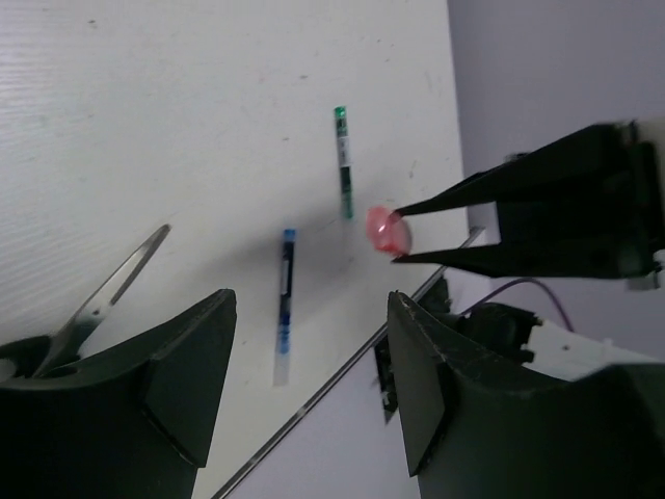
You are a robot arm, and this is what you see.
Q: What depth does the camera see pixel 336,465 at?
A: 17.7 inches
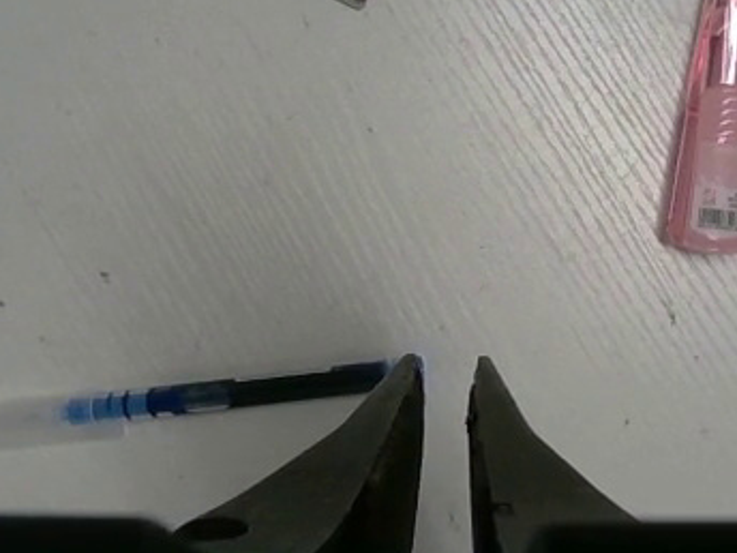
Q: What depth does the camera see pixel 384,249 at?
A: 10.4 inches
